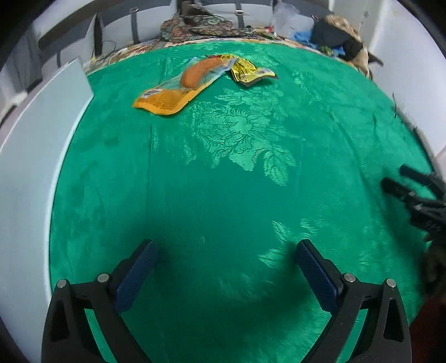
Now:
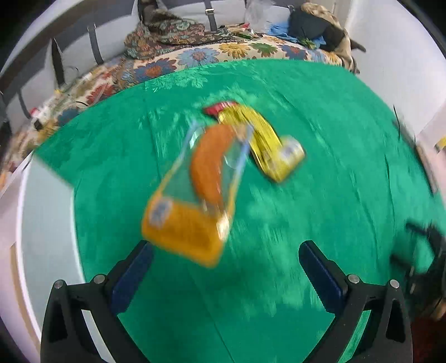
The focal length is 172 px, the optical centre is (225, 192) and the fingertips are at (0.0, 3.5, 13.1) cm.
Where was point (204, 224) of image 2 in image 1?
[179, 94]
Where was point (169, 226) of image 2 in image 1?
[152, 98]
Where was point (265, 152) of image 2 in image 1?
[241, 71]
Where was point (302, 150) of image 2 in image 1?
[273, 74]
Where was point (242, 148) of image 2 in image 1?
[224, 68]
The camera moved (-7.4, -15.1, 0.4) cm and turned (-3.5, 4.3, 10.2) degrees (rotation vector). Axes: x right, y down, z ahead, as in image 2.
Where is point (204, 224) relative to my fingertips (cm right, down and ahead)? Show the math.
In image 1: (179, 94)
Lens distortion: too large to triangulate
Depth by eye ≈ 16.8 cm
Right of the camera = (x - centre x) * depth / focal length = (204 - 225) * 16.8 / 172 = -2.1 cm
Down from the camera = (y - centre y) * depth / focal length = (224 - 192) * 16.8 / 172 = 3.1 cm
Offset = (right, down, depth) - fingertips = (-2.1, 3.1, 16.8) - (0.0, 3.5, 13.1) = (-2.1, -0.4, 3.7) cm
If I closed now, would that point be between the fingertips? no
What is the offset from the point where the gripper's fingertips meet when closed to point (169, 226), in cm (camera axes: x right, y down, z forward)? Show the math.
In image 1: (152, 98)
Lens distortion: too large to triangulate
Depth by eye ≈ 16.9 cm
Right of the camera ≈ -5.8 cm
Down from the camera ≈ 3.6 cm
Offset = (right, down, depth) - fingertips = (-5.8, 3.6, 16.9) - (0.0, 3.5, 13.1) = (-5.8, 0.1, 3.8) cm
If I closed now, would that point be between the fingertips? no
